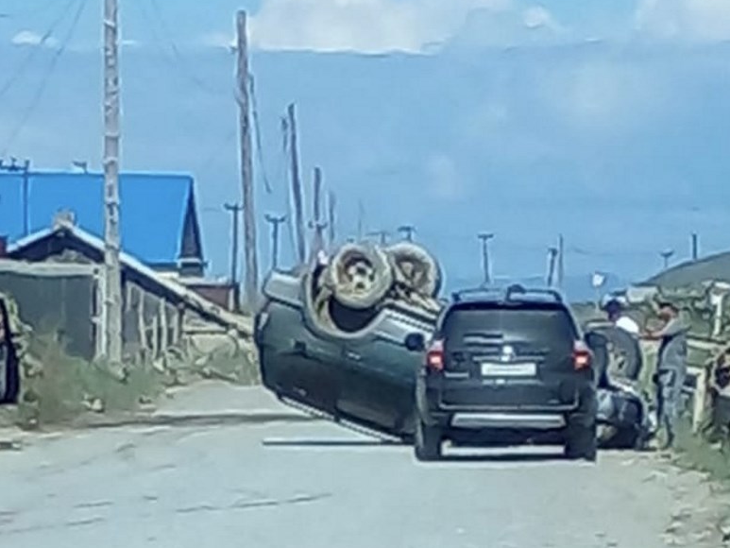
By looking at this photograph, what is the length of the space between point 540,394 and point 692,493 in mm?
4628

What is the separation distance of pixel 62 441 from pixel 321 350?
553 centimetres

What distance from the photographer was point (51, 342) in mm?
44090

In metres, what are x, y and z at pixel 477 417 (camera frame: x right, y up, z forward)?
(1.14, -1.45, 27.57)

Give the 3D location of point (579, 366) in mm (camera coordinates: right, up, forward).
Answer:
(2169, -932, 27514)

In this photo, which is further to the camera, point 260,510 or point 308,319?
point 308,319

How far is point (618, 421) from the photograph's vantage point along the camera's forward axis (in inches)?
1189

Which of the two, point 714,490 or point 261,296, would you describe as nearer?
point 714,490

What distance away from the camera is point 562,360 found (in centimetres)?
2745

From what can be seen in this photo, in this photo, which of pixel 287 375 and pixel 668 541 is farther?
pixel 287 375

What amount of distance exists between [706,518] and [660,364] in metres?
10.4

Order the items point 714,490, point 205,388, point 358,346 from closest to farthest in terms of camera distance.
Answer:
point 714,490 < point 358,346 < point 205,388

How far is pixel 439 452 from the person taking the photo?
28191mm

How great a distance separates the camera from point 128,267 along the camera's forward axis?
65.3m

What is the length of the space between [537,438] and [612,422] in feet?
6.82

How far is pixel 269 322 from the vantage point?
32330mm

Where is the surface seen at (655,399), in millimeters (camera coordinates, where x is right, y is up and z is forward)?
(3366, -1448, 31482)

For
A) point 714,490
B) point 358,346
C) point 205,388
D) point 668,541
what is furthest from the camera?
point 205,388

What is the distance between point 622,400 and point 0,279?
2329 centimetres

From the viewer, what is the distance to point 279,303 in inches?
1267

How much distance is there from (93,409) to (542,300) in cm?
1747

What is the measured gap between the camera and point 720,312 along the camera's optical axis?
7017 cm

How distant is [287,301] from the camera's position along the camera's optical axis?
31.9m
